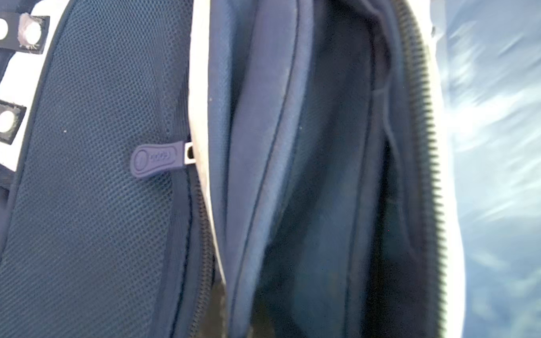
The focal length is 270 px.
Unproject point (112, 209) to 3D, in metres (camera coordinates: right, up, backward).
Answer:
(-0.072, -0.017, -0.115)

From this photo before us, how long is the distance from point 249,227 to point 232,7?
72 millimetres

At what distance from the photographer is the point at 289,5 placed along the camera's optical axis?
0.08 metres

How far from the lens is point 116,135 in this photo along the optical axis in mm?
115

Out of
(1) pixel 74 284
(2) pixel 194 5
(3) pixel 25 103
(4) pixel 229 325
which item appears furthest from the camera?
(3) pixel 25 103

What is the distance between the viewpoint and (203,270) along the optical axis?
112 millimetres

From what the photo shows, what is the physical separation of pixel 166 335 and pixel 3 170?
13.1 cm

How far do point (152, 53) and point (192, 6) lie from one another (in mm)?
28

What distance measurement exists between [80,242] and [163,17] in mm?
107

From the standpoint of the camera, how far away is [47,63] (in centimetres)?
12.7

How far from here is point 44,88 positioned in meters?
0.13

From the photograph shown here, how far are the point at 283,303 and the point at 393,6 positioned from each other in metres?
0.09

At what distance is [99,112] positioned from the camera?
4.62 inches

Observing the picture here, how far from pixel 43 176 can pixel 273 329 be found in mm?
134

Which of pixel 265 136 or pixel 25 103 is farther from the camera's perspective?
pixel 25 103

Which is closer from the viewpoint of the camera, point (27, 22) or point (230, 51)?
point (230, 51)

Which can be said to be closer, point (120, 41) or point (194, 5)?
point (194, 5)

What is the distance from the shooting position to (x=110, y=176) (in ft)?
0.38

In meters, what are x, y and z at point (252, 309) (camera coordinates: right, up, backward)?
(-0.006, -0.038, -0.081)

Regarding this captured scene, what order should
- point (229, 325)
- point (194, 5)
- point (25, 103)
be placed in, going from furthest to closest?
point (25, 103)
point (194, 5)
point (229, 325)

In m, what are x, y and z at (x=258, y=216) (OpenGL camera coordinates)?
(-0.004, -0.013, -0.079)

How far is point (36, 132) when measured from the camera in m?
0.13

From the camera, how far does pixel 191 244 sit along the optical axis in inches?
4.50
